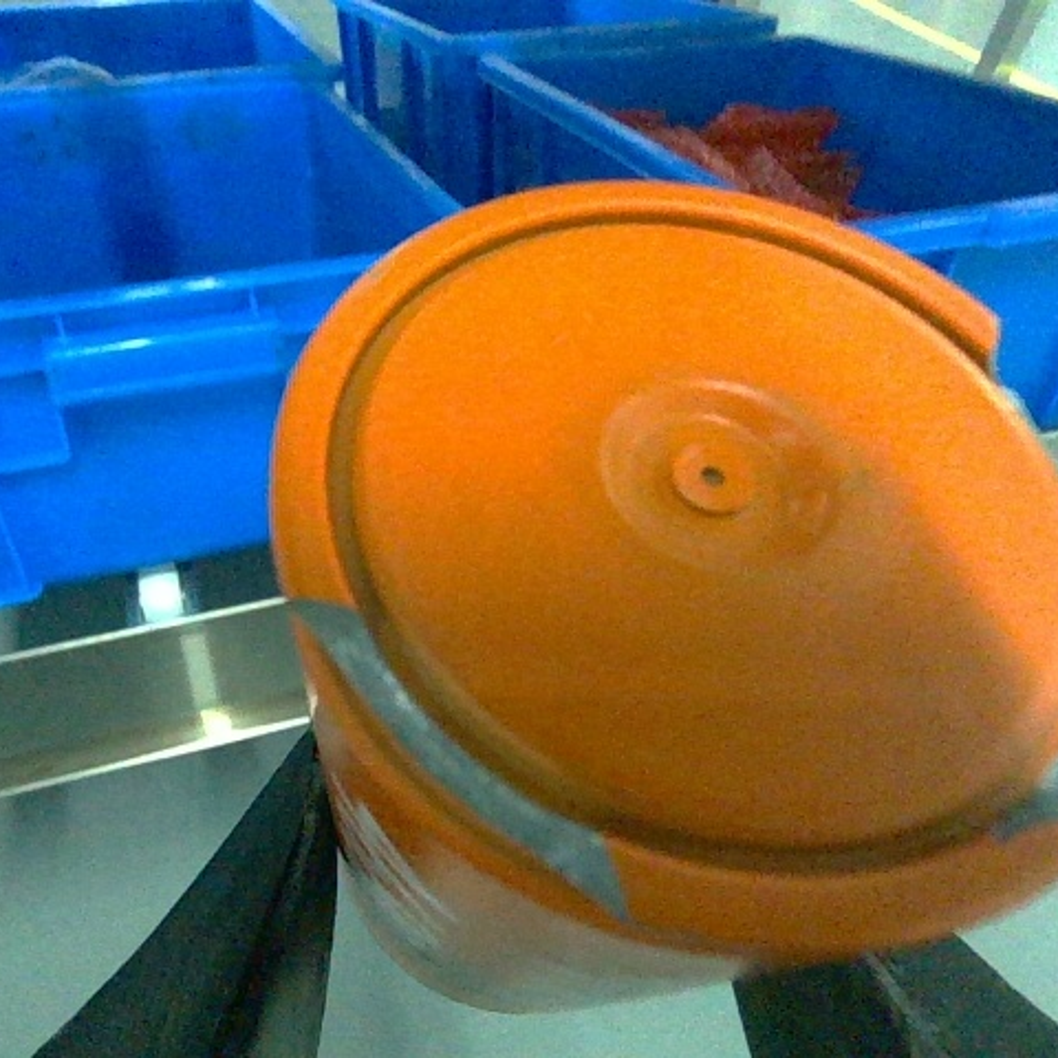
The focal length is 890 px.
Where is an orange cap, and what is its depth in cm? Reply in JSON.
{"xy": [699, 523], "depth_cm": 6.3}
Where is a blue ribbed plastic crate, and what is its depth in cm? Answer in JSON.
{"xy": [175, 214], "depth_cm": 75.2}
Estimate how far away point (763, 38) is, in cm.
84.7
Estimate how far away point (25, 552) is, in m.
0.443
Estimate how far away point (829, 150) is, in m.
0.824
